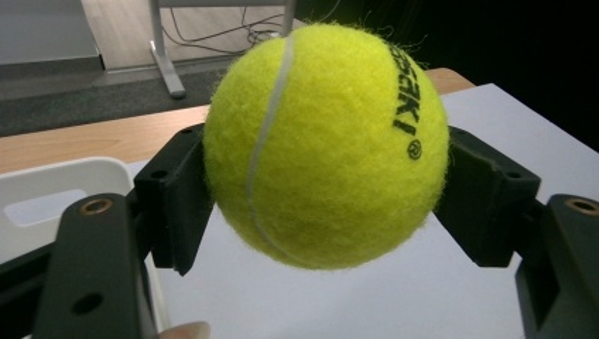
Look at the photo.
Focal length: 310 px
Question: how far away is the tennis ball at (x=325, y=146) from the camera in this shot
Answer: The tennis ball at (x=325, y=146) sits about 6.8cm away.

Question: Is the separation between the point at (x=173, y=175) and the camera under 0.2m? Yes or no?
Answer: yes

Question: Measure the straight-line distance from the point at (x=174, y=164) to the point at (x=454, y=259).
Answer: About 29.3cm, straight-line.

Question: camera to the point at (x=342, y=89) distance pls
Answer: It's roughly 6.8cm from the lens.

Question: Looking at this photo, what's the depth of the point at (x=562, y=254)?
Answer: Roughly 6.0cm.

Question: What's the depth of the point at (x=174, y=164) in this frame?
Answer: About 8.1cm from the camera.

